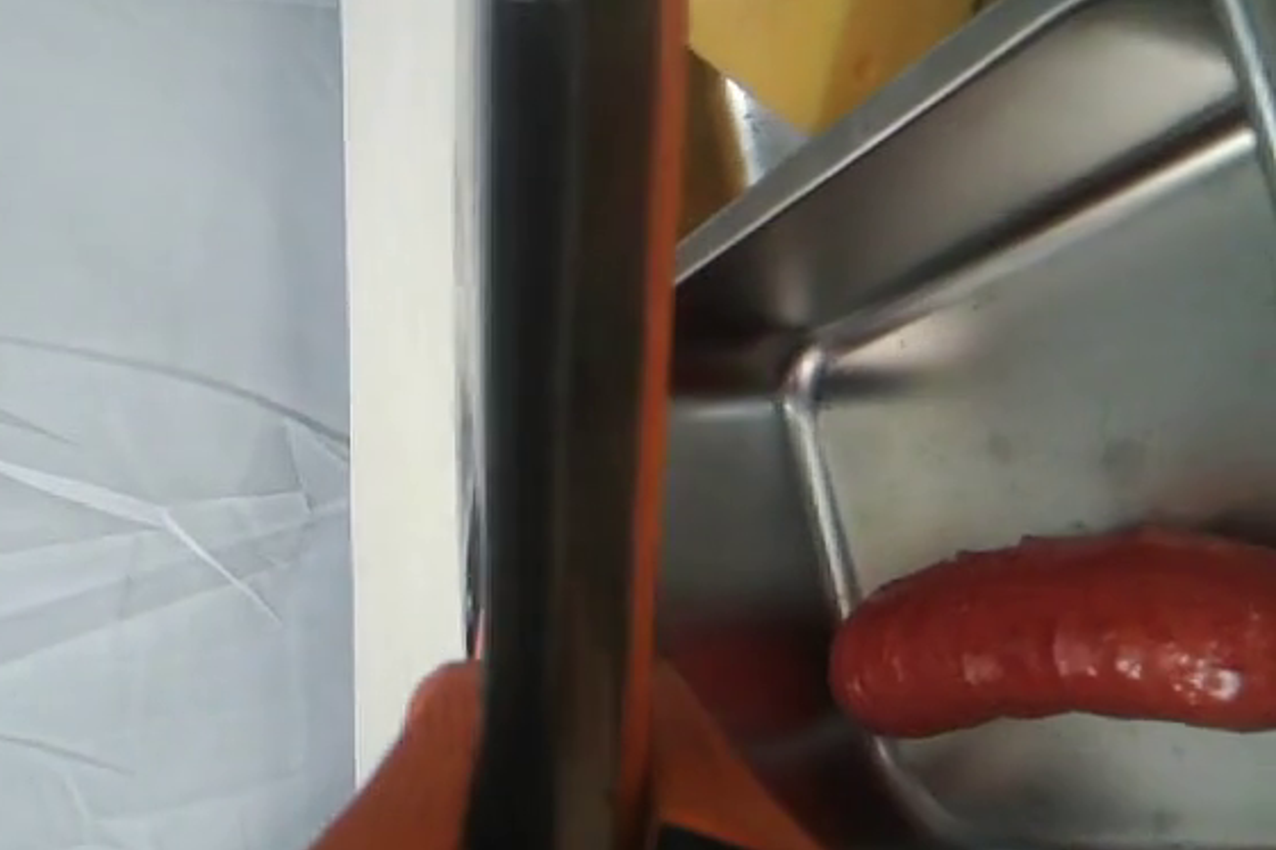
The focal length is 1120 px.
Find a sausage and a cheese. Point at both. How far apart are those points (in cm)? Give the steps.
Sausage: at (1136, 623), depth ≈ 16.5 cm
Cheese: at (813, 32), depth ≈ 19.7 cm
Difference in the image plane ≈ 10.6 cm
Depth difference = 19.7 − 16.5 = 3.2 cm
Distance = √(difference in the image plane² + depth difference²) = √(10.6² + 3.2²) = 11.1 cm
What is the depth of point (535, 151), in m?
0.06
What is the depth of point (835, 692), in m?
0.22
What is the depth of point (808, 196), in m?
0.18
